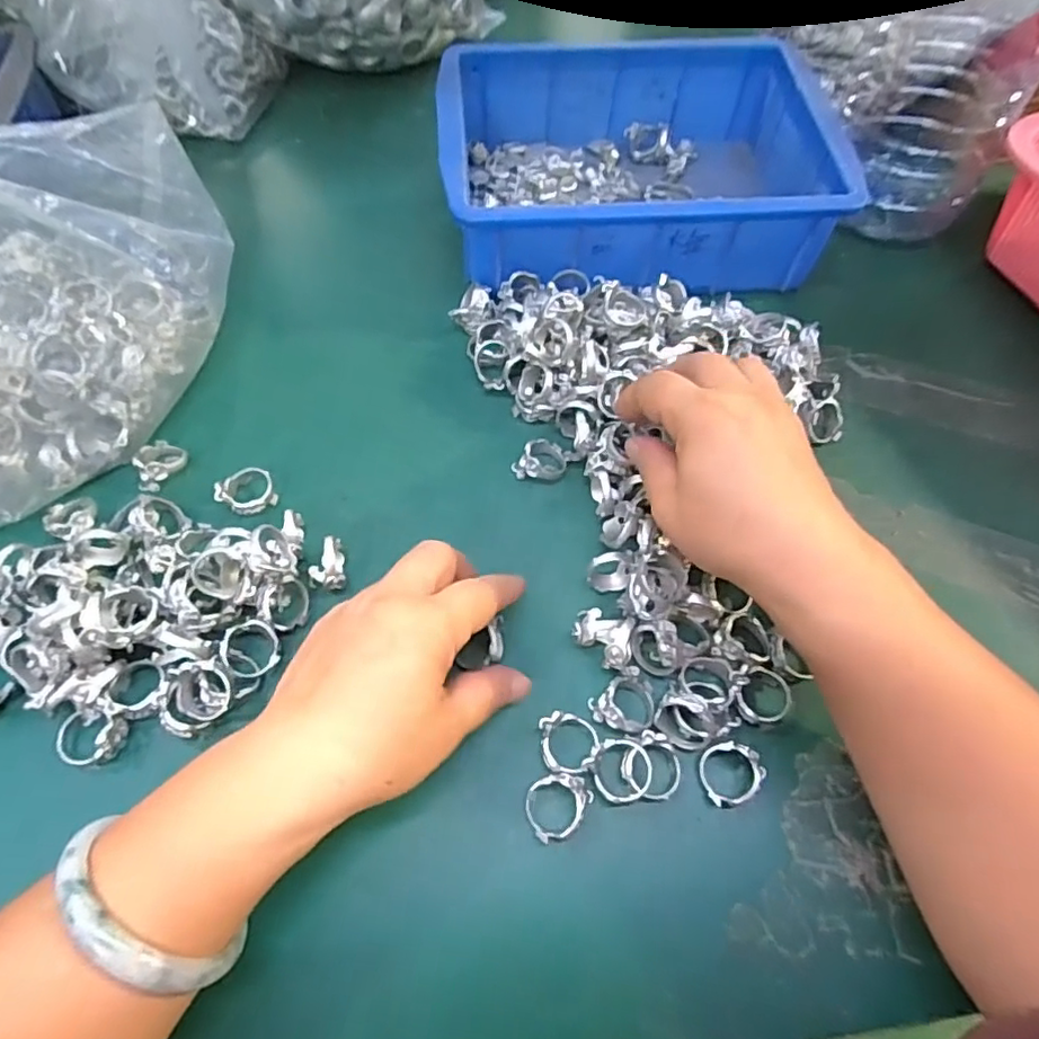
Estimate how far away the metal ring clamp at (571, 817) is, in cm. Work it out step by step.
Endpoints: (559, 772), (559, 842)
Physical span ≈ 2.9 cm
Span in pixels = 842 − 772 = 70 px
Focal length ≈ 650 px
Depth = focal length × physical span ÷ span in pixels = 650 × 2.9 ÷ 70 = 26.9 cm
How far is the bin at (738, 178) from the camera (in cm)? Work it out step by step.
Endpoints: (439, 167), (862, 167)
Physical span ≈ 28.4 cm
Span in pixels = 862 − 439 = 423 px
Depth = focal length × physical span ÷ span in pixels = 650 × 28.4 ÷ 423 = 43.6 cm
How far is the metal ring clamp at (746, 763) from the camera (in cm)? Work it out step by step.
Endpoints: (697, 774), (765, 774)
Physical span ≈ 3.0 cm
Span in pixels = 765 − 697 = 68 px
Depth = focal length × physical span ÷ span in pixels = 650 × 3.0 ÷ 68 = 28.7 cm
